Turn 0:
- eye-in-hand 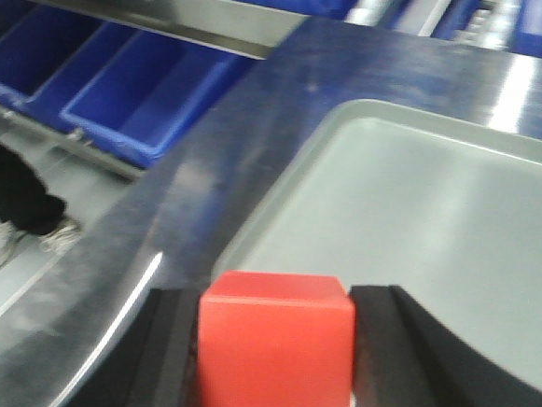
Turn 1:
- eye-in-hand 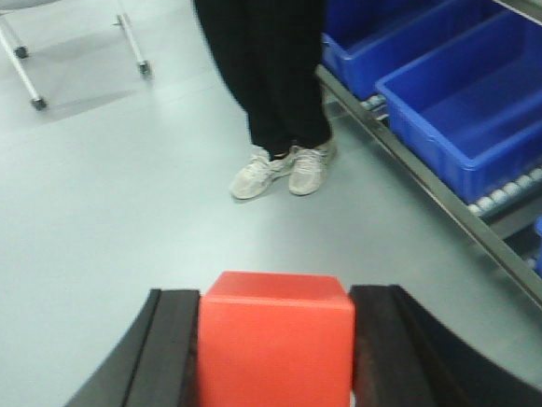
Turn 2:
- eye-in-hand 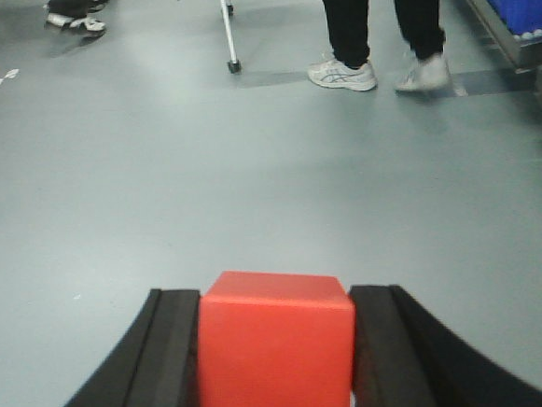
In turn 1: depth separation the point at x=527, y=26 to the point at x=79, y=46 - 87.2 cm
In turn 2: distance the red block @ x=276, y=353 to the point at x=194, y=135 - 159.1 cm
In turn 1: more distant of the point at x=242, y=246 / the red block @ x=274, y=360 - the point at x=242, y=246
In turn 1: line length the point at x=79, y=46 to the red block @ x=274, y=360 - 225.4 cm
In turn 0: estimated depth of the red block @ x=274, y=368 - 9.7 cm
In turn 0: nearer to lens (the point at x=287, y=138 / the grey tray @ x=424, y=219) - the grey tray @ x=424, y=219
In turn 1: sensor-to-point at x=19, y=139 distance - 171.5 cm
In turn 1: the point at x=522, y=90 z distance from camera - 118.9 cm
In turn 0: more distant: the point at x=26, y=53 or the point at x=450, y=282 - the point at x=26, y=53
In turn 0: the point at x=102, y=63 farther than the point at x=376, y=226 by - 89.8 cm
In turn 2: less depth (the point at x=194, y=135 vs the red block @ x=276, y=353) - the red block @ x=276, y=353
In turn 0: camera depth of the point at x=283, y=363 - 9.7 cm
